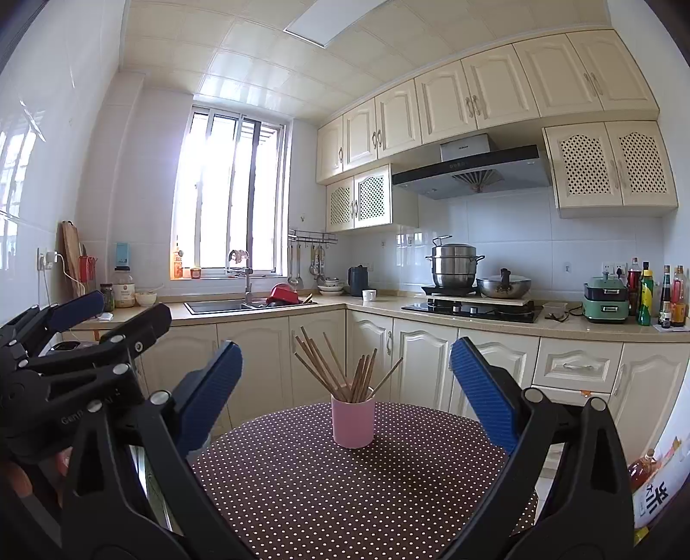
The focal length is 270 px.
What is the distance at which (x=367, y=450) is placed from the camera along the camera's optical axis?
0.422 metres

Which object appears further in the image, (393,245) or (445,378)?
(393,245)

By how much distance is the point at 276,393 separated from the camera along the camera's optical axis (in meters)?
1.463

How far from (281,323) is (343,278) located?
3.881 feet

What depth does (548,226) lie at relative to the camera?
4.268 feet

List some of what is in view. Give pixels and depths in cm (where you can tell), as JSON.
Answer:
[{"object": "pink cup", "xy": [352, 421], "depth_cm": 42.9}, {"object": "bag", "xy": [651, 483]}, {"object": "brown polka-dot cloth", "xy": [328, 487], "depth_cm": 31.6}]

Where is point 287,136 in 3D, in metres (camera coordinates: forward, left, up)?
(2.300, 0.559, 1.250)

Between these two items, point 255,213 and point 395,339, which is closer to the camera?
point 395,339

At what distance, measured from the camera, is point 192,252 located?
1797 mm

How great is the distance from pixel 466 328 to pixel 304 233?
164.0 centimetres

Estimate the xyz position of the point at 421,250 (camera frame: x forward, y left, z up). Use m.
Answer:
(2.106, -0.615, 0.124)

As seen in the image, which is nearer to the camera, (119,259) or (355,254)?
(119,259)

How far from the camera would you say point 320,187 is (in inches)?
97.65

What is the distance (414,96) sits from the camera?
1.528 metres

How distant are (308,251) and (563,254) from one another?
6.692 ft

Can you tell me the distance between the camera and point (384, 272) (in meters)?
2.412

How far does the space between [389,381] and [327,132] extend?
2186 mm

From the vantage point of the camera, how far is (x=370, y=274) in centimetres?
253.0
